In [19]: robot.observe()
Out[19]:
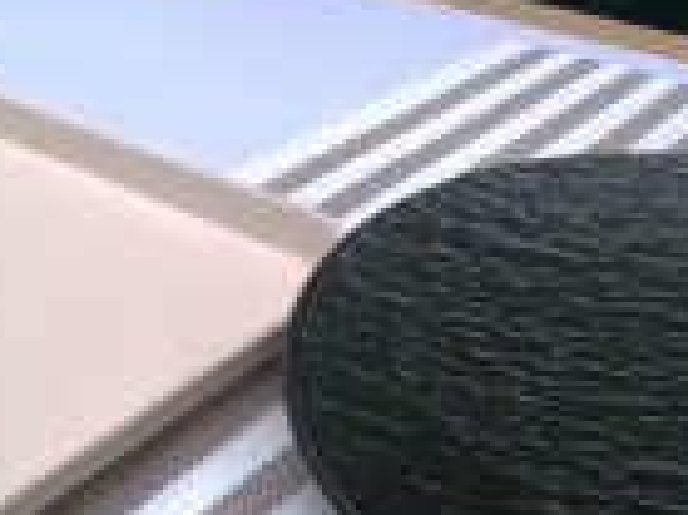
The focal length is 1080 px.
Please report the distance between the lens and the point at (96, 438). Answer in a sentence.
It's roughly 216mm from the lens.
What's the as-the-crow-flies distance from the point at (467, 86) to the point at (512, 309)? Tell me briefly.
Around 186mm.
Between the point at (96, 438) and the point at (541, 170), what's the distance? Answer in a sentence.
The distance is about 154mm.
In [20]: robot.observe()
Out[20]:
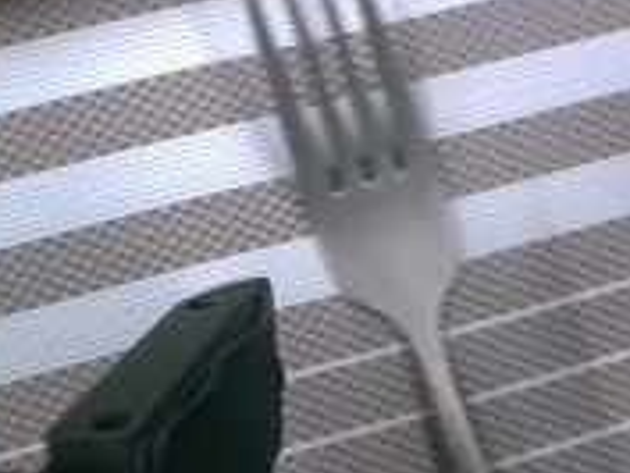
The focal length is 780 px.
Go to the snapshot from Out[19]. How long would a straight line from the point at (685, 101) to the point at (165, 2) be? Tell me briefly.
Looks like 249mm.
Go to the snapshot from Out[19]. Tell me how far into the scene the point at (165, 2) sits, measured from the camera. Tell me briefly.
Depth: 522mm.
